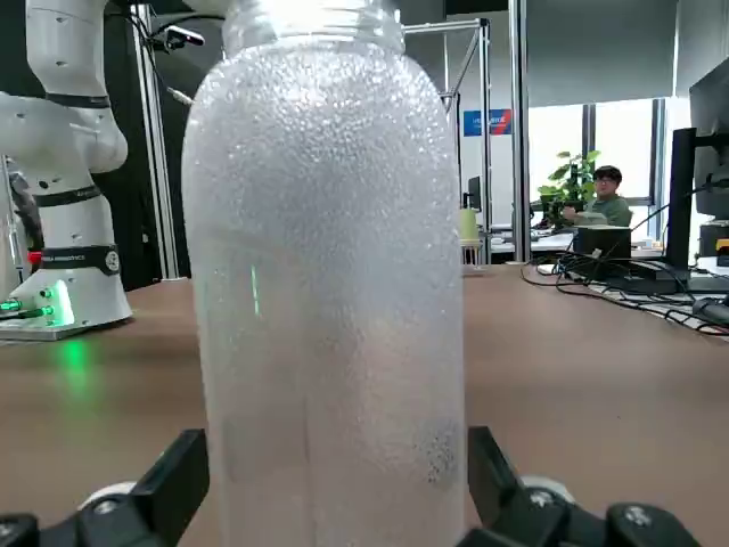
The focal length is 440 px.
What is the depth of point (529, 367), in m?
0.496
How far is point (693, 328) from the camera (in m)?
0.611
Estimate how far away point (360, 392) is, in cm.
12.4
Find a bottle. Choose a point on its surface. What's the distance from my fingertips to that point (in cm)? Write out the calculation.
Where the fingertips would meet: pixel (341, 430), depth ≈ 15.6 cm
Bottle: pixel (329, 286), depth ≈ 11.8 cm
Forward = object depth - fingertip depth = 11.8 - 15.6 = -3.8 cm
Right of the fingertips ≈ -0.1 cm
Down from the fingertips ≈ -5.2 cm
Total distance = sqrt(forward^2 + right^2 + down^2) = sqrt((-3.8)^2 + (-0.1)^2 + (-5.2)^2) = 6.4 cm
